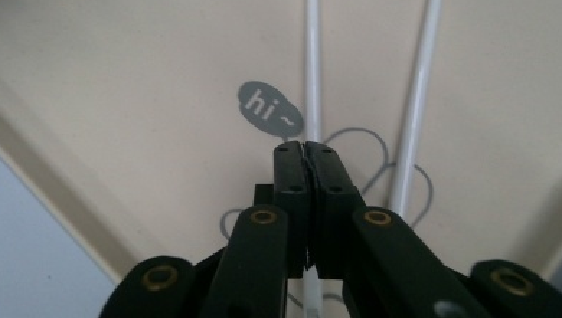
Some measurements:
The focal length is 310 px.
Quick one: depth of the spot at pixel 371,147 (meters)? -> about 0.128 m
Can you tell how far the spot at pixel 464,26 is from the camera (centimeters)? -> about 14.0 cm
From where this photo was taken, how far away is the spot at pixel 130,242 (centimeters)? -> about 12.1 cm
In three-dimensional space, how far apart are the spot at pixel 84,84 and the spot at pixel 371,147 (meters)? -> about 0.127 m
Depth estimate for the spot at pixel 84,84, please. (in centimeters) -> about 13.6 cm
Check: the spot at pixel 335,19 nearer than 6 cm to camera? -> no
